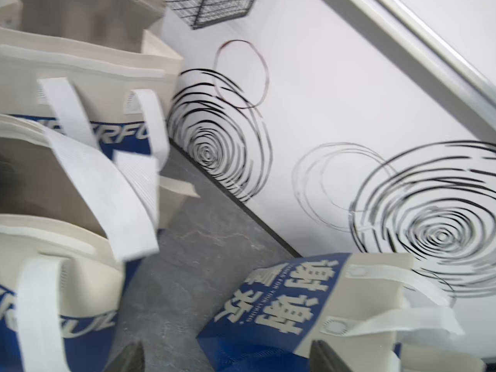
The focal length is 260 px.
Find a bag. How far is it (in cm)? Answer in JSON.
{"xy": [328, 297], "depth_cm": 32.8}
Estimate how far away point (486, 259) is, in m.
0.472
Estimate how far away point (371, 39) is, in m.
0.384
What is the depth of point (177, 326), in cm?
42.1
